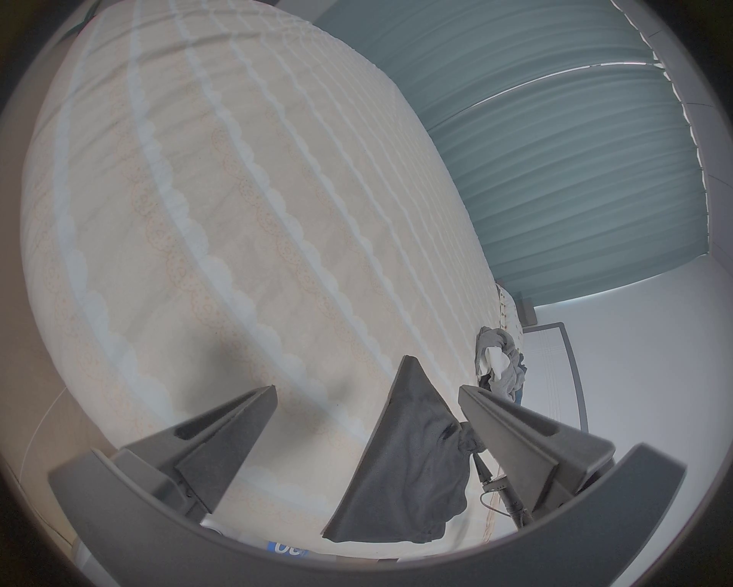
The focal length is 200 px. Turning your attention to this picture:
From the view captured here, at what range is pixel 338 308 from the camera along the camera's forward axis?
0.599ft

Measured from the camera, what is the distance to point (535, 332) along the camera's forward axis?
3.979 feet

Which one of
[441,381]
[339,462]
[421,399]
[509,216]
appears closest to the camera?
[339,462]

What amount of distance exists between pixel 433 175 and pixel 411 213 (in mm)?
424

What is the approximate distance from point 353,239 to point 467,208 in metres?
1.532

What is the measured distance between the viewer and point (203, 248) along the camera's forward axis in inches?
4.16

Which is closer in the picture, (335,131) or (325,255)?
(325,255)

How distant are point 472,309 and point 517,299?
144.7 centimetres

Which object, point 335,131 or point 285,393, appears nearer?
point 285,393

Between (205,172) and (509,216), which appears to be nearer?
(205,172)

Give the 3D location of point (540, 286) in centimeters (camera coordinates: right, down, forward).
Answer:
(151.2, -6.8, 137.3)

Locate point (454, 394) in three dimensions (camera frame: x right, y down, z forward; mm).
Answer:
(173, 197, 341)

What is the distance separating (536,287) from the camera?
1395 millimetres

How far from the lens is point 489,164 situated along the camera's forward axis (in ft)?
3.665

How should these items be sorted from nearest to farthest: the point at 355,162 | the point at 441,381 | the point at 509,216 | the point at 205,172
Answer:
the point at 205,172
the point at 355,162
the point at 441,381
the point at 509,216

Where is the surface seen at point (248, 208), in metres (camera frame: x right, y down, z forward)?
(-0.093, -0.067, 0.135)

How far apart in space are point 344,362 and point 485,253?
170.9cm

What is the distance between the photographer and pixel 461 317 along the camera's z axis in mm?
460

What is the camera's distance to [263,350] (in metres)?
0.125

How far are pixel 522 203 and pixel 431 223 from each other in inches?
51.37

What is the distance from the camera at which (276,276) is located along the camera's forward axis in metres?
0.144

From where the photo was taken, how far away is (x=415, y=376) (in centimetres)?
23.5

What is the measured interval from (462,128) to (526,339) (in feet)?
5.269
